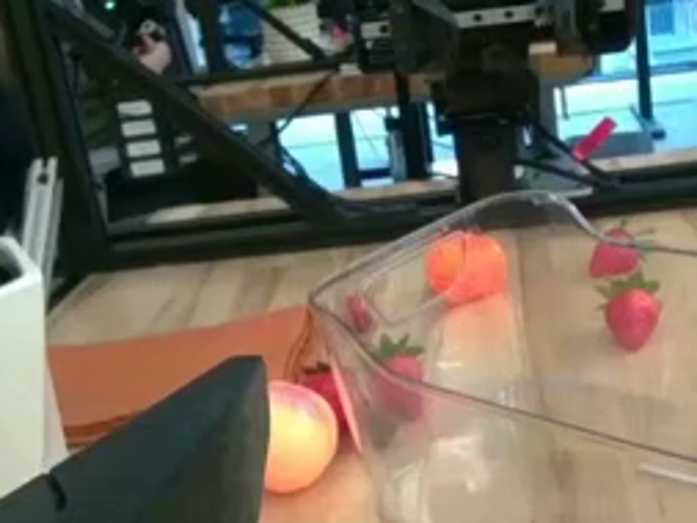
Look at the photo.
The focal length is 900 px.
**Say the depth of pixel (659, 199).**
That's 740 mm.

**Give me the range from the camera to pixel (296, 273).**
Approximately 730 mm.

**farther from camera: pixel (544, 177) than pixel (582, 397)? (Y/N)**
Y

**What is the Euclidean distance between pixel (296, 273) and pixel (464, 130)?**
Close to 180 mm.

**Is pixel (464, 20) more than 730 mm from where the picture was taken? (Y/N)**
N

**Estimate how far pixel (695, 207) lies from pixel (544, 177) in the physical scene.**
~136 mm

**Pixel (464, 20) and pixel (582, 397): distance?**
Around 248 mm.

